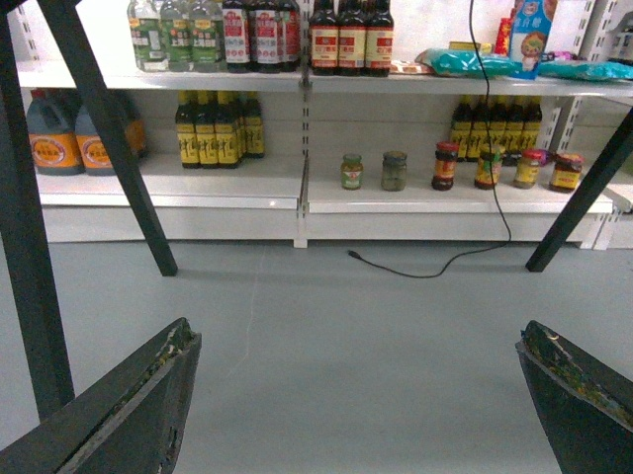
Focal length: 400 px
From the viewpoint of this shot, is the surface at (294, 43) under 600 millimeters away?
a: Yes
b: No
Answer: b: No
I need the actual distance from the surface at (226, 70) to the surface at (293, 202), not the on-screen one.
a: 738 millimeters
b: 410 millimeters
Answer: b: 410 millimeters
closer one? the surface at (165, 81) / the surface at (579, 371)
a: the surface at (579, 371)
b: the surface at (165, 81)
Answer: a: the surface at (579, 371)
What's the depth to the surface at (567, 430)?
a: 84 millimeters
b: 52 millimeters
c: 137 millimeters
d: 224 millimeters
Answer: a: 84 millimeters
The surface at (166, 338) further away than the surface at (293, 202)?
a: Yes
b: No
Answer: b: No
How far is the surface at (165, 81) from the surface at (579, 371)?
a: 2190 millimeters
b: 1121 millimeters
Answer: b: 1121 millimeters
